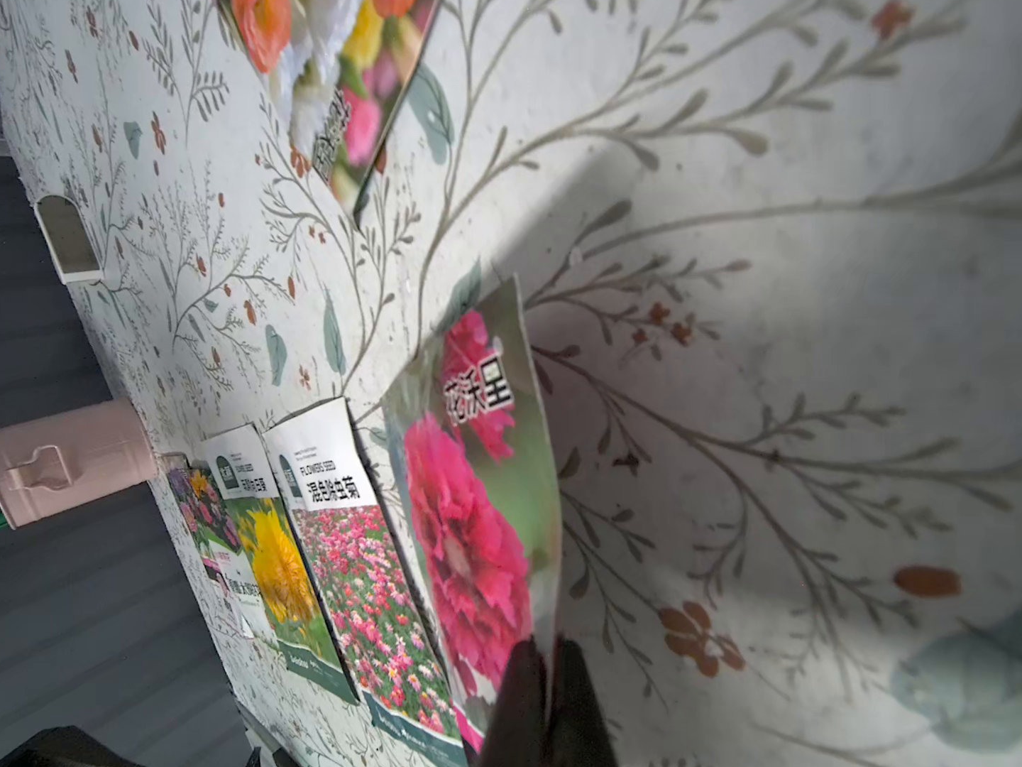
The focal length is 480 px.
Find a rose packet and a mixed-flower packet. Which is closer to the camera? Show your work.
Rose packet: at (470, 450), depth: about 10.9 cm
Mixed-flower packet: at (353, 557), depth: about 22.8 cm
Depths: 10.9 < 22.8
Closer to the camera: rose packet
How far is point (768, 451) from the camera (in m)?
0.09
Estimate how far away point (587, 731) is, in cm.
6.9
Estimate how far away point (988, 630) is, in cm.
7.4
